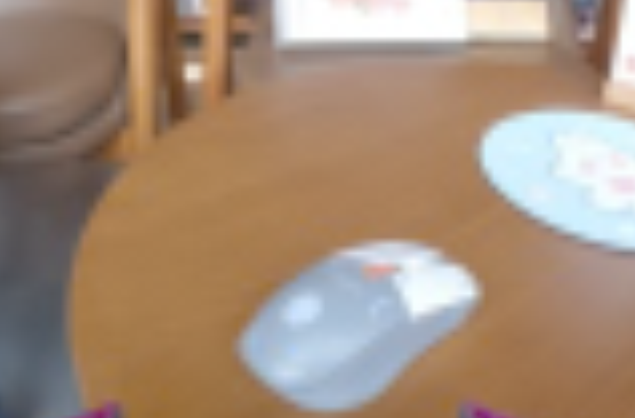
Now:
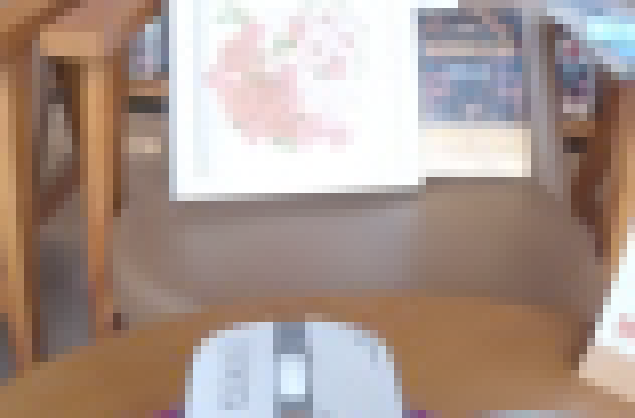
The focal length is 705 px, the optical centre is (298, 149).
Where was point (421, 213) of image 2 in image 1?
[469, 59]
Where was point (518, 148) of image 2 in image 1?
[539, 16]
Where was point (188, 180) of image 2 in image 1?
[293, 29]
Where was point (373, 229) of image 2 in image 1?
[437, 64]
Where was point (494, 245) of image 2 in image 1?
[529, 74]
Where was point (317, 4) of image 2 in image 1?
out of view
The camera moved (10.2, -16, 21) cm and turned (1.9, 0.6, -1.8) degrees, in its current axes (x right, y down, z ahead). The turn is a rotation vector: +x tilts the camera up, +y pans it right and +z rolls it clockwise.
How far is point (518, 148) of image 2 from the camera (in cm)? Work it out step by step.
Match in image 1: (539, 16)
Lens distortion: too large to triangulate
Depth ≈ 84.9 cm
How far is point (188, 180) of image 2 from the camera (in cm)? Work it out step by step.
Match in image 1: (293, 29)
Lens distortion: small
Without the rotation = (293, 29) rotated by (-1.9, -0.6, 1.8) degrees = (289, 53)
Shift in y = 53 - 180 = -127 px
Pixels from centre = 53 - 149 = -96 px
Depth = (focal length * move down - pixels from centre * move ahead) / shift = (705 * (-16) - (-96) * 21) / (-127) = (-11280 - (-2016)) / (-127) = -9264 / (-127) = 72.9 cm
